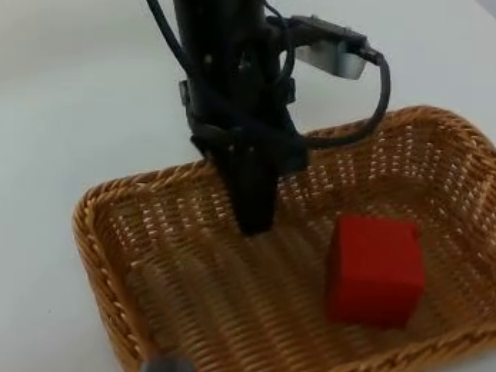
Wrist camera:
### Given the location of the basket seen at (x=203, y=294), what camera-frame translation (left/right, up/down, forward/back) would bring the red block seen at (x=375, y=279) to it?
10.3 cm left / 1.6 cm down / 4.9 cm forward

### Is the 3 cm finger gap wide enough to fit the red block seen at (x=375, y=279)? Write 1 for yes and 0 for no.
0

